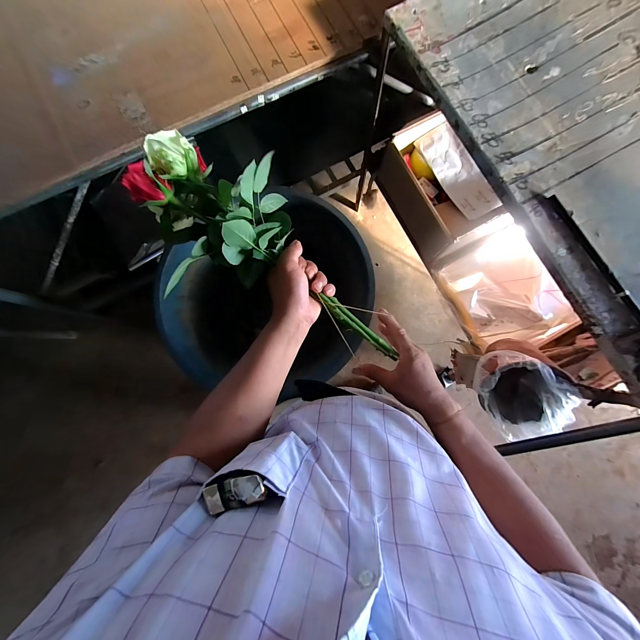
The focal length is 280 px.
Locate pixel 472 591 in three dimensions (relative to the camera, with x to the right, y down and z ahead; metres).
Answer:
(0.099, 0.176, 0.181)

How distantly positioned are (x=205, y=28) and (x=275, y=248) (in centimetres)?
73.1

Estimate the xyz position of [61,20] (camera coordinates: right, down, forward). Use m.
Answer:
(-0.653, -0.756, 0.703)

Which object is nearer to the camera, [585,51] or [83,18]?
[585,51]

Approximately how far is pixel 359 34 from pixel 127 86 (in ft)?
1.849

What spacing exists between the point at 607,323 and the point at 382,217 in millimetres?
1024

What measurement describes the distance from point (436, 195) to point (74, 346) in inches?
68.10

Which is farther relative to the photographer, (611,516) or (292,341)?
(611,516)

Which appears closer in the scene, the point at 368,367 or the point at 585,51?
the point at 368,367

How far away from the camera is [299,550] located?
182mm

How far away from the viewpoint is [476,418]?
1.208 meters

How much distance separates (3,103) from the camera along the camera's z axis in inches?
26.02

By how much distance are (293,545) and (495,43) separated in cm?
90.9

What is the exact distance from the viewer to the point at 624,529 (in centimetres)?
120.2

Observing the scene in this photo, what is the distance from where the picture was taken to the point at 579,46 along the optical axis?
0.552 m

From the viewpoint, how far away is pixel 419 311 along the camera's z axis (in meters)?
1.330

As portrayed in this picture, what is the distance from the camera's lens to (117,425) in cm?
134.3

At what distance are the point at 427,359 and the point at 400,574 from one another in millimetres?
257

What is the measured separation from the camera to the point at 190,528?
8.35 inches

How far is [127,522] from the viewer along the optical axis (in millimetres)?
228

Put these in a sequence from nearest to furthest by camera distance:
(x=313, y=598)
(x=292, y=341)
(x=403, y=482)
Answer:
1. (x=313, y=598)
2. (x=403, y=482)
3. (x=292, y=341)

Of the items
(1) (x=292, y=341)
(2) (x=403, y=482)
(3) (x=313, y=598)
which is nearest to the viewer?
(3) (x=313, y=598)

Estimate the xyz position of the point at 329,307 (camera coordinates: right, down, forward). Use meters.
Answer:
(0.013, -0.017, 0.387)
